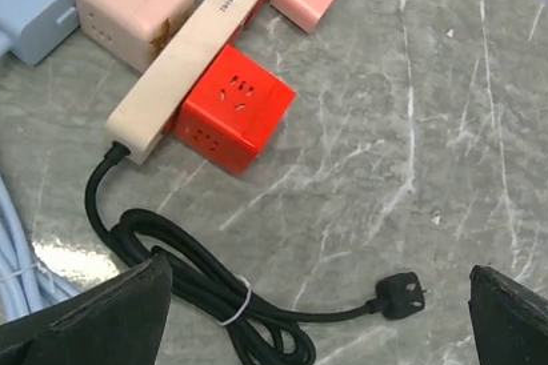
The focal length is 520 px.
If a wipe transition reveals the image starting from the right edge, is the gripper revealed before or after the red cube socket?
before

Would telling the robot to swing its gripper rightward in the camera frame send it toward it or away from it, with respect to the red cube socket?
away from it

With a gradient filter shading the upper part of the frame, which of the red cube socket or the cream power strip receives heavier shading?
the cream power strip

